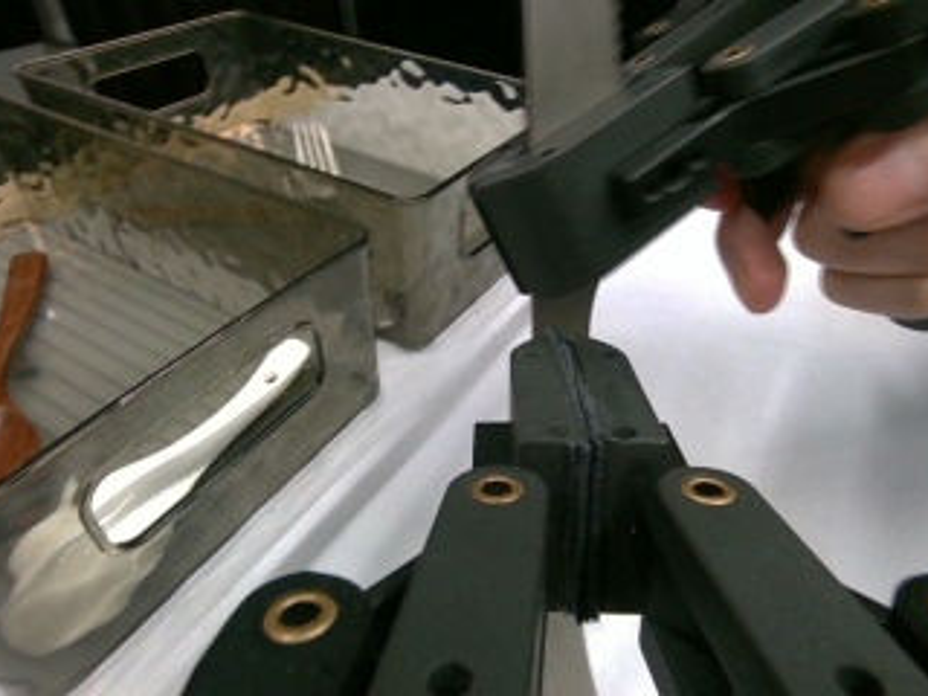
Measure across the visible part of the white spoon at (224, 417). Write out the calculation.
Real span ≈ 7.7 cm
Edges: (101, 524), (308, 346)
Apparent span = √((308 - 101)² + (524 - 346)²) = 273 px
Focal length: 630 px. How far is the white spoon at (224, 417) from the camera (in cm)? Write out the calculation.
Depth = focal length × real span / apparent span = 630 × 7.7 / 273 = 17.8 cm
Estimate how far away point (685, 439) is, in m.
0.26
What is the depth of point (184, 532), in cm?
18.9
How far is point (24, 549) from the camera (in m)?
0.14
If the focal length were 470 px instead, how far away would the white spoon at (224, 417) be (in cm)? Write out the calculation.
Depth = focal length × real span / apparent span = 470 × 7.7 / 273 = 13.3 cm
